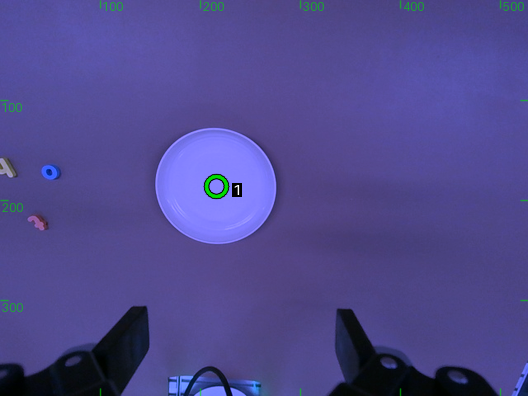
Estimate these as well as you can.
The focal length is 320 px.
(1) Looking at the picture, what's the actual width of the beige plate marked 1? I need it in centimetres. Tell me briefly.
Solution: Best guess: 20.1 cm.
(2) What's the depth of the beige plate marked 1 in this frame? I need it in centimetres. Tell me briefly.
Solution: About 55.0 cm.
